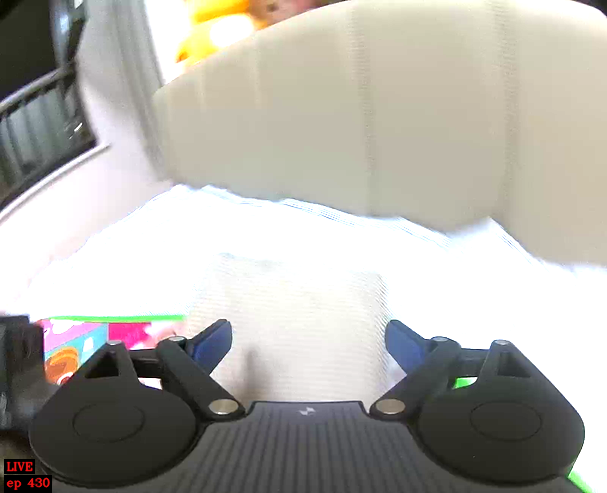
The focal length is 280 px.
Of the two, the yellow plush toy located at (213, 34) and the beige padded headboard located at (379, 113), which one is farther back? The yellow plush toy is more distant.
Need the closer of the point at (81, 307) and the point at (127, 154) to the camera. The point at (81, 307).
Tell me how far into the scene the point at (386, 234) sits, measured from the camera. About 36.4 centimetres.
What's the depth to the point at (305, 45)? Around 32.8 centimetres.
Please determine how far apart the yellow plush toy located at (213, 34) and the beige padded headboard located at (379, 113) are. That's roughly 65.7 centimetres.
